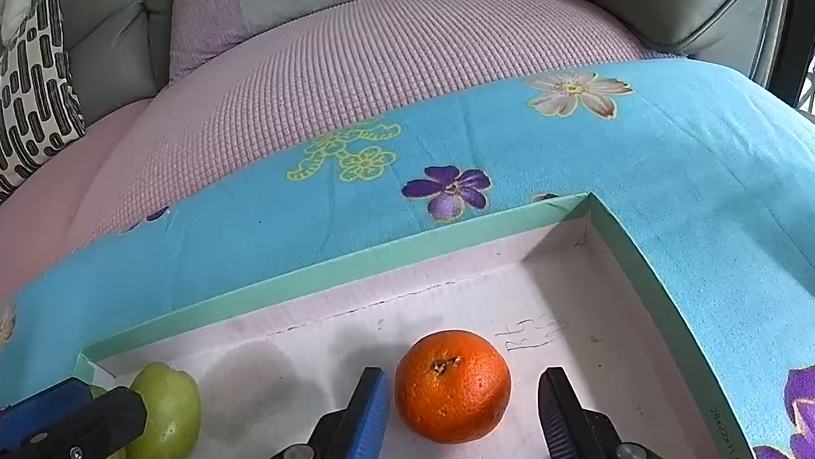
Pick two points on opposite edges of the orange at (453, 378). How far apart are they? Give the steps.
True size ~ 3.7 cm
Edge pixels: (453, 329), (453, 444)
Apparent size = 444 - 329 = 115 px
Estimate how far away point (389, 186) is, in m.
0.226
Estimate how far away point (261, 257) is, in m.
0.206
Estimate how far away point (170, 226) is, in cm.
24.2
